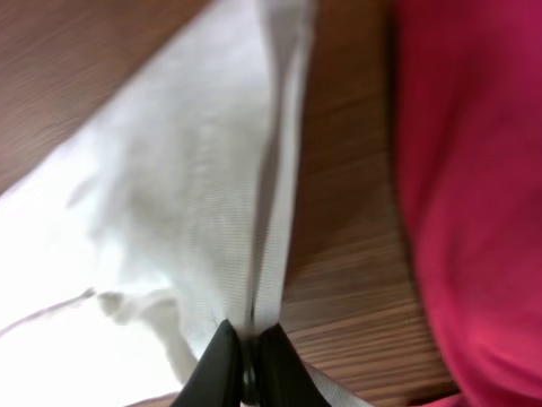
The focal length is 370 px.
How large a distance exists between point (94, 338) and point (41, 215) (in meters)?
0.097

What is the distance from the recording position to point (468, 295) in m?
0.191

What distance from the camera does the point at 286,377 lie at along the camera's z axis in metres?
0.064

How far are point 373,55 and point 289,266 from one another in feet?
0.402

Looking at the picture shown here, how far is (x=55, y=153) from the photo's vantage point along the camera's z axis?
0.232 metres

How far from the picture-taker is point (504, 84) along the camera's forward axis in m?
0.160

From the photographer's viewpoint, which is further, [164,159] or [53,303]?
[53,303]

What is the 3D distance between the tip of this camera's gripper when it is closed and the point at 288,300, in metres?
0.134

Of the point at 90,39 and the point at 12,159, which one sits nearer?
the point at 90,39

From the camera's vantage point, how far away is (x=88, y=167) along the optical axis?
229mm

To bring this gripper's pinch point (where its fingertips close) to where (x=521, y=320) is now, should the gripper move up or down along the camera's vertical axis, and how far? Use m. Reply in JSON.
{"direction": "down", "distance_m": 0.023}

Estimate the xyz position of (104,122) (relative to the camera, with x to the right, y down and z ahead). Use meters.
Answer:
(-0.102, -0.049, 0.219)

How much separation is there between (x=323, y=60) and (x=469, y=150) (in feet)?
0.270

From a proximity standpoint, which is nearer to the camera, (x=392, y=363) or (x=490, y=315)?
(x=490, y=315)

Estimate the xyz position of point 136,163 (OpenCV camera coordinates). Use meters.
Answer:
(-0.083, -0.025, 0.220)

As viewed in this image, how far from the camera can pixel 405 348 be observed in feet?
0.721

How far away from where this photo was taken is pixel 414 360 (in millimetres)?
220

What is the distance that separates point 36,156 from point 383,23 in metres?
0.225

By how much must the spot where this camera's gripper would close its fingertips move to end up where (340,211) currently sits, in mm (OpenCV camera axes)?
(43, -30, 111)

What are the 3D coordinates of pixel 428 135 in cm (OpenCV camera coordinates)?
(7.5, -3.3, 17.8)

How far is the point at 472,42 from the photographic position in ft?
0.527

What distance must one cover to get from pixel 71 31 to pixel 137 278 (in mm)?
156

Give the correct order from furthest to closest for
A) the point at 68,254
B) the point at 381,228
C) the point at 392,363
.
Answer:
the point at 68,254 → the point at 392,363 → the point at 381,228

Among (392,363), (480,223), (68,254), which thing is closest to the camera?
(480,223)

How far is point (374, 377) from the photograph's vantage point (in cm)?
22.9

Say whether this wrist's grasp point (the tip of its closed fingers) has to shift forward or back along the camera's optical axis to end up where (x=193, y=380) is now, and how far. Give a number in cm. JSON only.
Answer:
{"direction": "back", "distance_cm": 3.3}

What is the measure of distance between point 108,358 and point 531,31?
0.312 m
